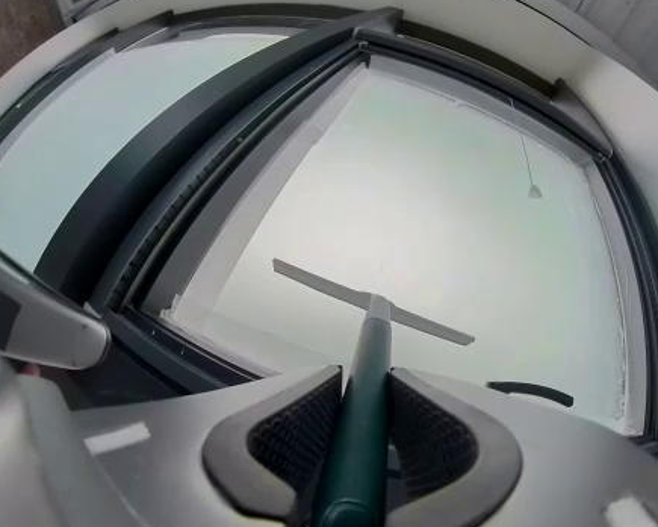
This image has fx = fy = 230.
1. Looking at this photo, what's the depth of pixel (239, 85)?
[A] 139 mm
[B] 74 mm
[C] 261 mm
[C] 261 mm
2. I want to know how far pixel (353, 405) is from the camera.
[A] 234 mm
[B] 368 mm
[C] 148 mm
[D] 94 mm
[D] 94 mm
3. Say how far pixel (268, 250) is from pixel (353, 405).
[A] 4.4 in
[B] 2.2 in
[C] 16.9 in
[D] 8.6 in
[D] 8.6 in
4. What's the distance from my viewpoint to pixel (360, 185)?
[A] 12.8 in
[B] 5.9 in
[A] 12.8 in
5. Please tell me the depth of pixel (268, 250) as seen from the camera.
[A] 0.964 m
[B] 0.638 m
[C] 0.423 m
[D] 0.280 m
[D] 0.280 m
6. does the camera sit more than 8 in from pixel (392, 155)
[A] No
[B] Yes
[B] Yes
